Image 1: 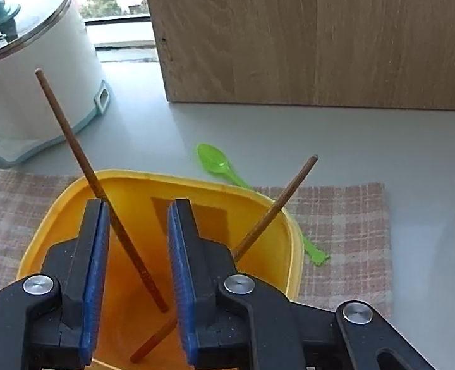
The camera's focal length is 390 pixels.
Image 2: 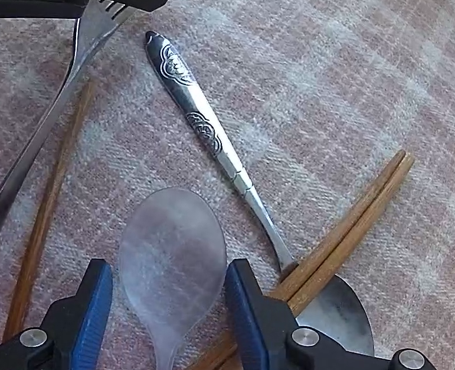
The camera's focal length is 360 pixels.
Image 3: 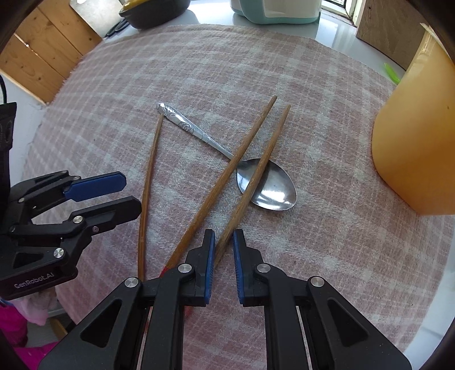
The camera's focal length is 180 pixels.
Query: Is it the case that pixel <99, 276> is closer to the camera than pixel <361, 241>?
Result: nope
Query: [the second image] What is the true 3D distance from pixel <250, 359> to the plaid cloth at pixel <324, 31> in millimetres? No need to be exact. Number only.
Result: 147
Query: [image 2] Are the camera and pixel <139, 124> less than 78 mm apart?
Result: nope
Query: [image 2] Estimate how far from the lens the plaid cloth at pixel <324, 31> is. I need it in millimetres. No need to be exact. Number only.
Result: 162
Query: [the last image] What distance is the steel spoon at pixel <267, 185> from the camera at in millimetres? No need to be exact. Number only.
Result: 127
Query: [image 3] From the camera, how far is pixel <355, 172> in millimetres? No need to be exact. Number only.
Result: 121
